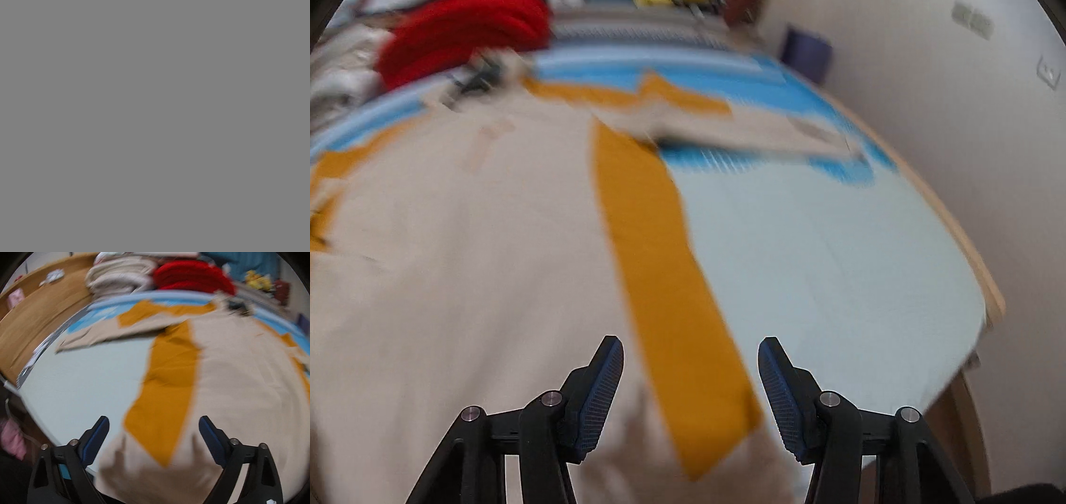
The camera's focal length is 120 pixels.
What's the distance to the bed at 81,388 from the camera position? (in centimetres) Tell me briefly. Somewhere near 22.1 centimetres.
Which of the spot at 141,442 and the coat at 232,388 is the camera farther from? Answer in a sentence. It's the coat at 232,388.
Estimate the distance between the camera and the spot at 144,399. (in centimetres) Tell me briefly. About 18.3 centimetres from the camera.
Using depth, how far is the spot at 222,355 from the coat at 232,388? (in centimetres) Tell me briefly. ~8.0 centimetres
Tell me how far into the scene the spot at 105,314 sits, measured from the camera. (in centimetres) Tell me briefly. 50.8 centimetres from the camera.
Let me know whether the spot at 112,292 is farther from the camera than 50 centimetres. Yes
